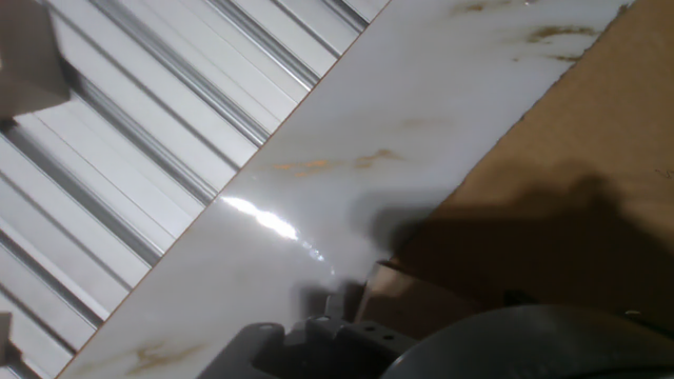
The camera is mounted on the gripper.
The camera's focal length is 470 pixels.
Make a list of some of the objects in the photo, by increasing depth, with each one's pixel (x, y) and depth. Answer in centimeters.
- brown cardboard box: [32, 79], 23.9 cm
- brown cardboard box: [5, 318], 26.1 cm
- brown cardboard box: [574, 204], 27.5 cm
- white corrugated metal panel: [171, 99], 27.7 cm

